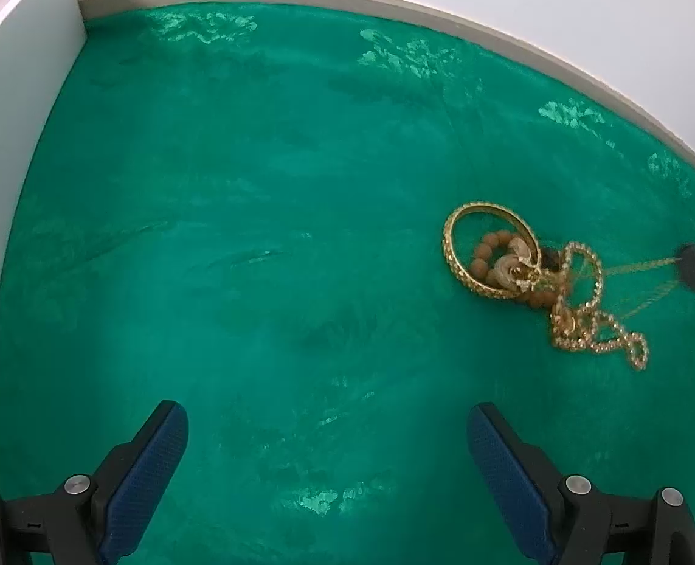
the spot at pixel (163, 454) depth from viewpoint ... 8.8 centimetres
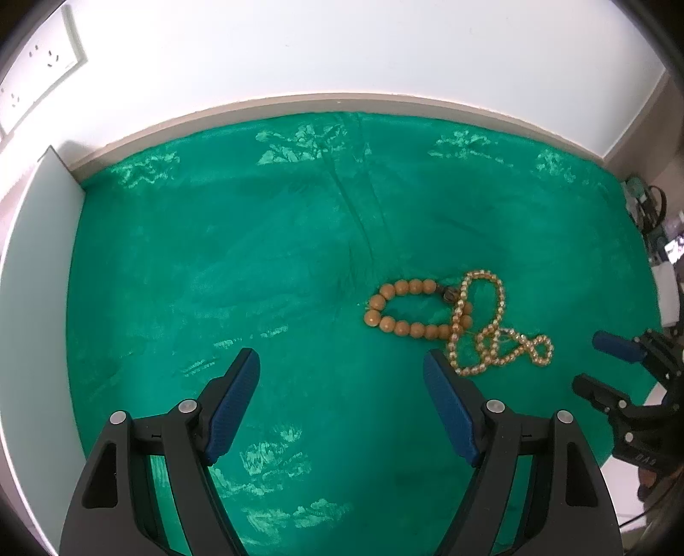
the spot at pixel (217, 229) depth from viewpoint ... 20.5 centimetres
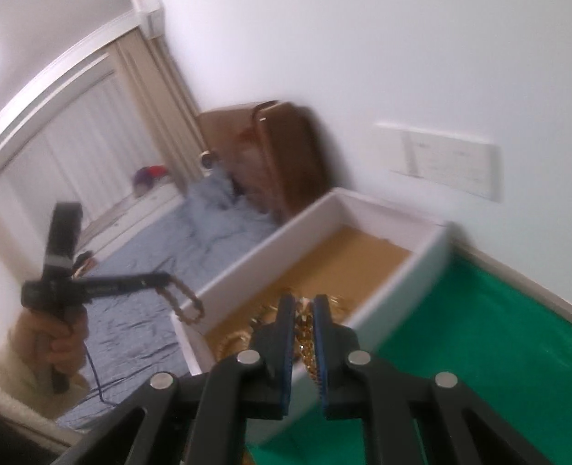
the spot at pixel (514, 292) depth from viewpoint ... 33.5 centimetres
